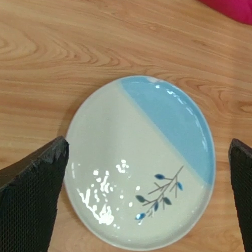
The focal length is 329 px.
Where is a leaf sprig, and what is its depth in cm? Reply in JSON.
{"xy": [164, 190], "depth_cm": 40.9}
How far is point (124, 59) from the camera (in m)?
0.42
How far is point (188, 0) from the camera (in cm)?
49.0
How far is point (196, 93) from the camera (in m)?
0.47
